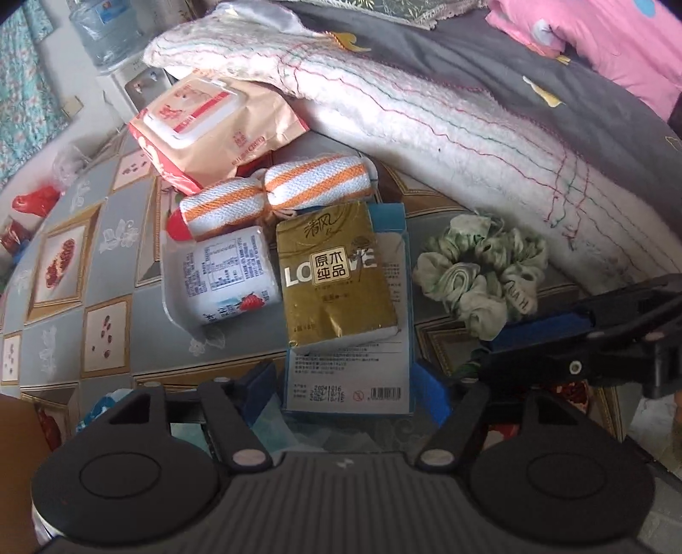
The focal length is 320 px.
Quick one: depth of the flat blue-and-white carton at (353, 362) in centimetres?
17.5
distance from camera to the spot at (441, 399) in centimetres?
10.7
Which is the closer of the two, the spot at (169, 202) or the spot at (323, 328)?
spot at (323, 328)
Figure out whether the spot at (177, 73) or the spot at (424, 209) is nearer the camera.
spot at (424, 209)
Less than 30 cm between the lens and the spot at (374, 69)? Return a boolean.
true
